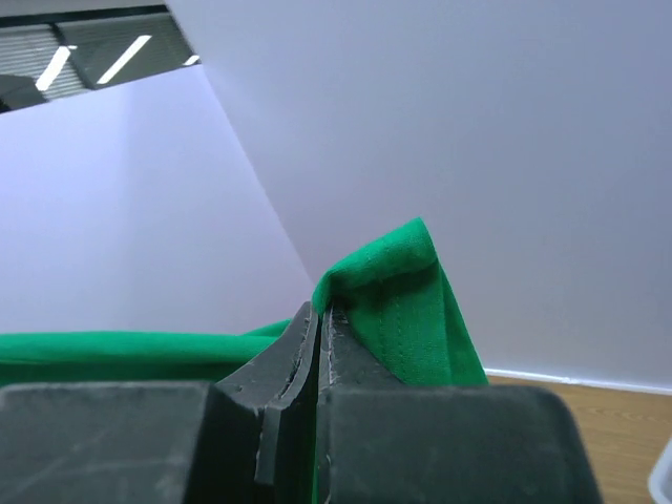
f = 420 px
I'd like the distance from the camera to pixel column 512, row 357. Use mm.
935 mm
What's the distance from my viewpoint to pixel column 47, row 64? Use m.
2.609 m
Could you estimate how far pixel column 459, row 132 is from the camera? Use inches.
28.9 in
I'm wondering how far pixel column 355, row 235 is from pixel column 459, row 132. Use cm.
37.2 cm
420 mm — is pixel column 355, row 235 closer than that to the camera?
no
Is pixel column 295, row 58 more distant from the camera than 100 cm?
no
